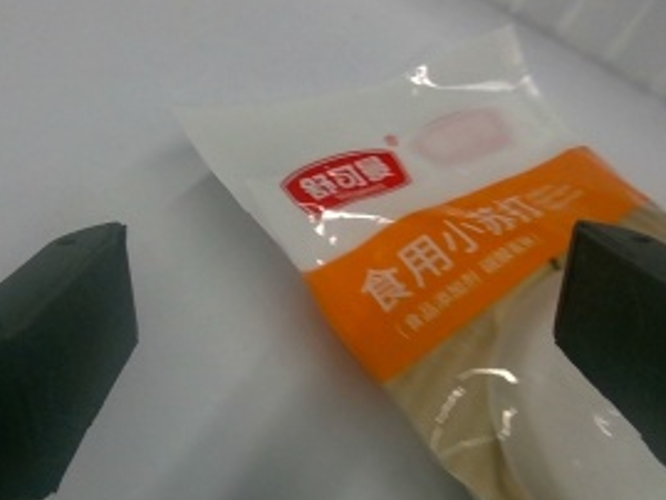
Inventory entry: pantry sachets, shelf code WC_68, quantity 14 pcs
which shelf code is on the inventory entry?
The shelf code is WC_68.
Tell me how far into the scene the point at (179, 226) sits, measured from the camera. In millimetres, please. Format: JSON
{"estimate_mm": 160}
Work out how much farther the point at (355, 157) lies from the camera than the packet near (481, 278) does. In millimetres, please. Format: JSON
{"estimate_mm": 30}
Work out how far the point at (35, 313) is from the camera's viewpoint. In millimetres, please. Format: JSON
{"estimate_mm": 69}
Range to the point at (226, 70)? In millimetres, please. Format: JSON
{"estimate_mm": 201}
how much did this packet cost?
Can't tell from the photo.
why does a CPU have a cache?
It keeps frequently used data close to the processor so it can be read faster than from main memory.
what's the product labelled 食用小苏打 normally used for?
Baking and cooking.
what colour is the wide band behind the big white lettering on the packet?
Orange
